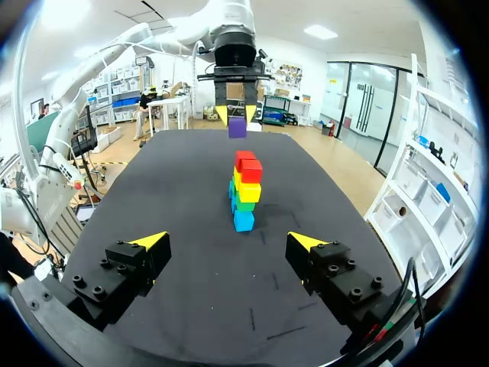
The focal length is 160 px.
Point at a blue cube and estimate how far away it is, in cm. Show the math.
Position in the image: (243, 218)
Opposite edges: (234, 220), (254, 220)
Apparent size = 254 − 234 = 20 px
Actual size ≈ 3.5 cm
Depth = focal length × actual size / apparent size = 160 × 3.5 / 20 = 28.0 cm
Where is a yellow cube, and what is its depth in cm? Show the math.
Position in the image: (250, 191)
Opposite edges: (239, 192), (260, 192)
Apparent size = 260 − 239 = 21 px
Actual size ≈ 3.4 cm
Depth = focal length × actual size / apparent size = 160 × 3.4 / 21 = 25.9 cm
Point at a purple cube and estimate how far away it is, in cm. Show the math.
Position in the image: (237, 125)
Opposite edges: (237, 117), (237, 138)
Apparent size = 138 − 117 = 21 px
Actual size ≈ 3.6 cm
Depth = focal length × actual size / apparent size = 160 × 3.6 / 21 = 27.4 cm
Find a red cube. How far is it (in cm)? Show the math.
Position in the image: (252, 170)
Opposite edges: (251, 160), (251, 183)
Apparent size = 183 − 160 = 23 px
Actual size ≈ 3.8 cm
Depth = focal length × actual size / apparent size = 160 × 3.8 / 23 = 26.4 cm
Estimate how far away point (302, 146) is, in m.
2.884
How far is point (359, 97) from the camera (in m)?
2.798
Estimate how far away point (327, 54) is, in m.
3.297
